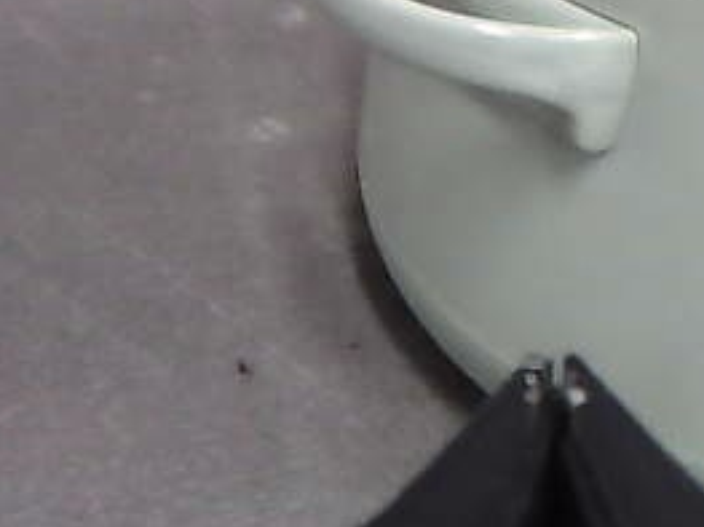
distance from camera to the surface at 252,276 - 0.34 metres.
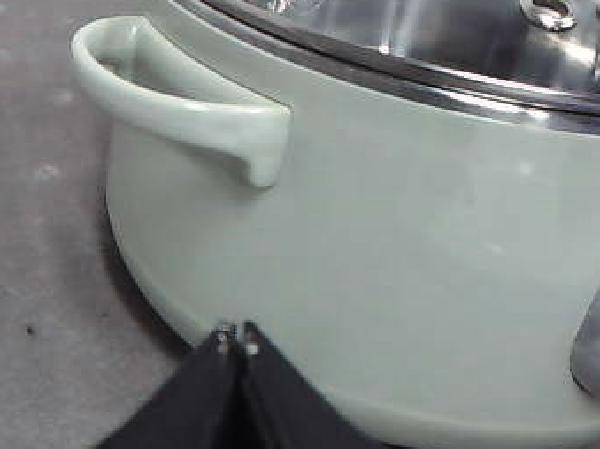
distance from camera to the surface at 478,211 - 0.22 metres.
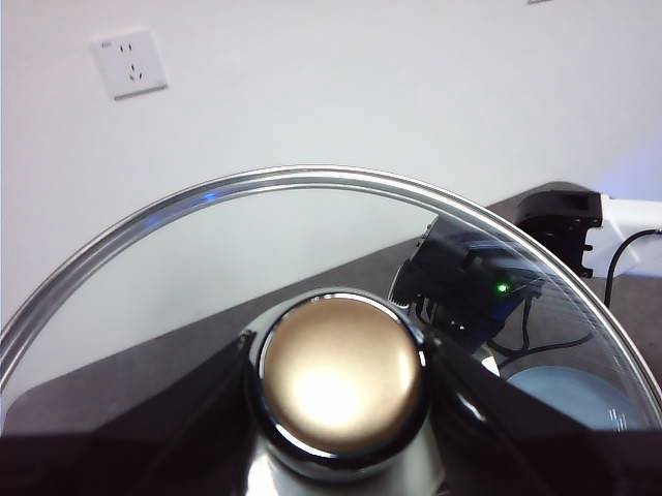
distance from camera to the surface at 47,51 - 0.67 metres.
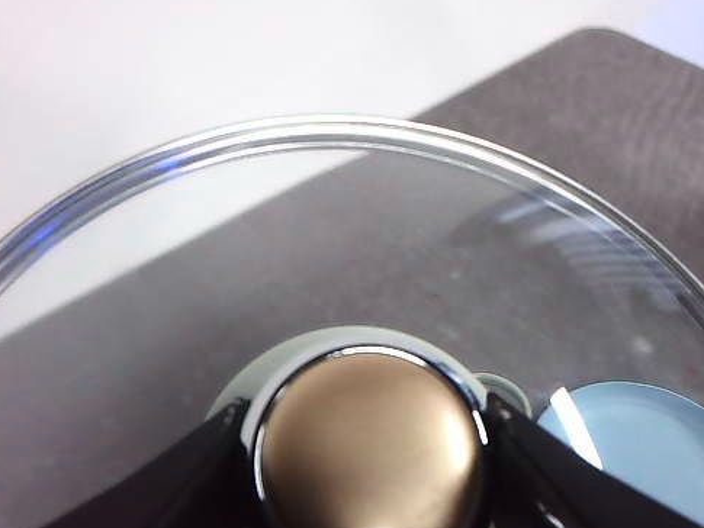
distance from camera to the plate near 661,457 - 0.59 metres.
